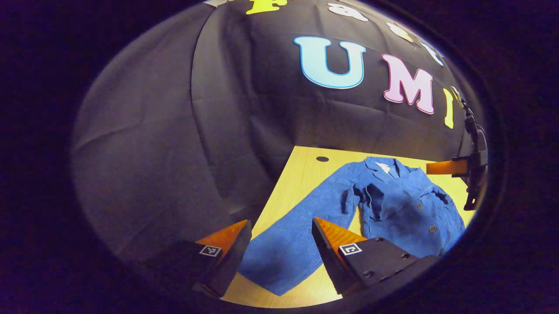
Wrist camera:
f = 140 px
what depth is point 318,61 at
42.2 centimetres
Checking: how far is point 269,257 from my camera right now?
17.5 centimetres
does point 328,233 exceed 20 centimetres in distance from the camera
Nope
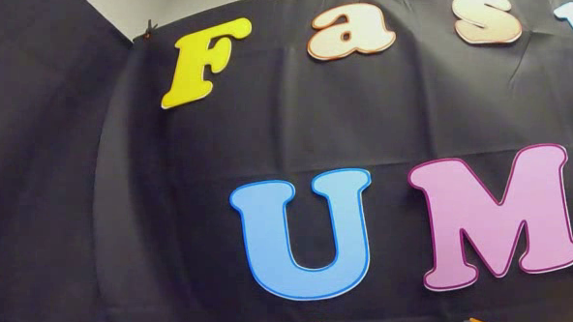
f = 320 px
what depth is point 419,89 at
66.5 centimetres
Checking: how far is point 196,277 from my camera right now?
78.7 centimetres
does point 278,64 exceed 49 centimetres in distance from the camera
Yep
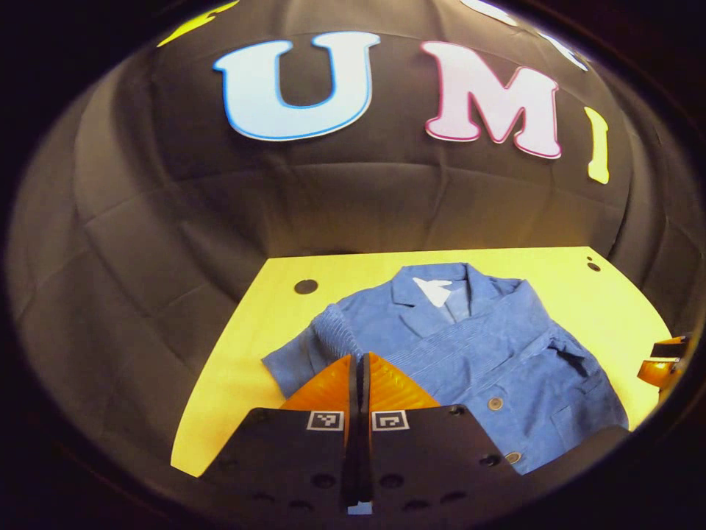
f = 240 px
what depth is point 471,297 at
41.0 centimetres
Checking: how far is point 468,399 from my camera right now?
22.4 centimetres
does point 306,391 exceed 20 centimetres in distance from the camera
Nope
